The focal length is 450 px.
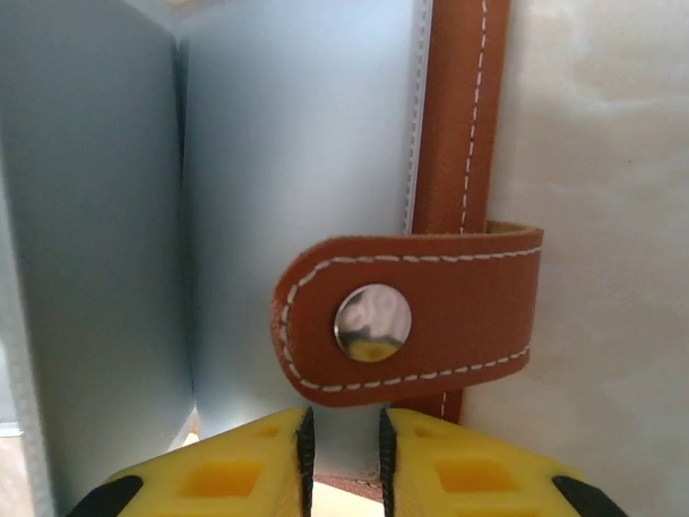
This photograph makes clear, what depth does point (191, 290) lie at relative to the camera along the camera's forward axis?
0.097 meters

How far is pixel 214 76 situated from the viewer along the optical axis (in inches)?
3.36

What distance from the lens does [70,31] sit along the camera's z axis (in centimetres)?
6.3

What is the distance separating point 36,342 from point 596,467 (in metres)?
0.095

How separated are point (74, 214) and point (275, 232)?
0.110 ft

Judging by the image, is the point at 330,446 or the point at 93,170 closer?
the point at 93,170

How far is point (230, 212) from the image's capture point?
89 millimetres

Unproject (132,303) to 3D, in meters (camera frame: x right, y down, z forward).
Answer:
(-0.039, 0.008, 0.083)

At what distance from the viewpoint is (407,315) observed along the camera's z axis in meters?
0.064

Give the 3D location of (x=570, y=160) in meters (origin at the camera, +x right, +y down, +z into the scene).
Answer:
(0.038, -0.017, 0.075)

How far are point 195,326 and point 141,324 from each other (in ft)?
0.048

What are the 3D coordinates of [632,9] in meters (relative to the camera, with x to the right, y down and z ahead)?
(0.045, -0.039, 0.069)

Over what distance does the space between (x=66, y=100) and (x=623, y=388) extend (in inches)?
3.96

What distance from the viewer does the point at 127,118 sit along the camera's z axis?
0.078 meters

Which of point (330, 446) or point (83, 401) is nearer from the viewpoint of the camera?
point (83, 401)

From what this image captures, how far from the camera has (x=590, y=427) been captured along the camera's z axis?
0.080 metres

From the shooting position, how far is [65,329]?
0.215 ft

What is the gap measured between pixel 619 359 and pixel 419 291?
0.041 m

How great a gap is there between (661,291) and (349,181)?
5.6 cm

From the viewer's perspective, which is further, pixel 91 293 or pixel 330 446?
pixel 330 446

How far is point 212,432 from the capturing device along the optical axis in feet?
0.334
